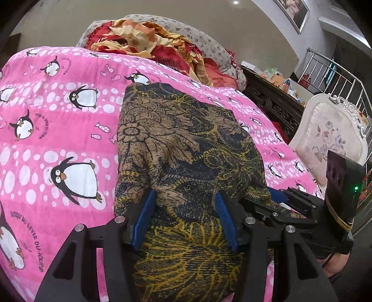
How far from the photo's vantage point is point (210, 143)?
176 millimetres

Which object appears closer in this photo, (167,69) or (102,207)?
(102,207)

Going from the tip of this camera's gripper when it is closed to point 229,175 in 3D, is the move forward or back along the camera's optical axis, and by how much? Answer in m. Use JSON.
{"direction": "forward", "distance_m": 0.029}

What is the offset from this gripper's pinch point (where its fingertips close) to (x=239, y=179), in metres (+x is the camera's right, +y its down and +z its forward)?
(0.064, -0.007, 0.032)

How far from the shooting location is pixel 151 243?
8.1 centimetres

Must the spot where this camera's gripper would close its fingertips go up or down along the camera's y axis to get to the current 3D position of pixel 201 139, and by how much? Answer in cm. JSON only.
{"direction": "up", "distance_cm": 5.5}

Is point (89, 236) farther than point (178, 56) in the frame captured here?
No

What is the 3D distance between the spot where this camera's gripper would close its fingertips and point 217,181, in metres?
0.04

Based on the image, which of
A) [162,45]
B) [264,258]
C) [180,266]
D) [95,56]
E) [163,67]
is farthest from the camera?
[162,45]

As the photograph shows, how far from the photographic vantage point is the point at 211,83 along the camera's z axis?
0.82 metres

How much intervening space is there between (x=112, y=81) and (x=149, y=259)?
0.26 meters

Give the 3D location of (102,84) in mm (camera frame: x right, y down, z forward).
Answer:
(-143, -123, 194)

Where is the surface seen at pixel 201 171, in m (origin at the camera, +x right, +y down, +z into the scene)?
(0.015, 0.016, 0.145)

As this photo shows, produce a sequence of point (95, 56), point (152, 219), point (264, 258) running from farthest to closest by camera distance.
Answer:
point (95, 56)
point (152, 219)
point (264, 258)

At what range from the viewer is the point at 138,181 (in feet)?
0.37

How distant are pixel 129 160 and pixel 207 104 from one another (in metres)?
0.19

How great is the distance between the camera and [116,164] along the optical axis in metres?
0.14

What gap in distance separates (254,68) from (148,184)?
1567 millimetres

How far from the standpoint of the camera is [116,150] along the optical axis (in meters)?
0.15

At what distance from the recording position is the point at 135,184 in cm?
11.0

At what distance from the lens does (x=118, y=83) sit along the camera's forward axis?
21.3 cm

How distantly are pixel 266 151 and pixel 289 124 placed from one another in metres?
0.87

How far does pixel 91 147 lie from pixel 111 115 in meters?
0.07

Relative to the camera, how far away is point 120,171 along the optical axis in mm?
115

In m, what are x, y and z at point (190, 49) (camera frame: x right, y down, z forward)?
(0.022, -0.639, 0.692)

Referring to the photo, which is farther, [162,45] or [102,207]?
[162,45]

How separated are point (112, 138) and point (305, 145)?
0.83 metres
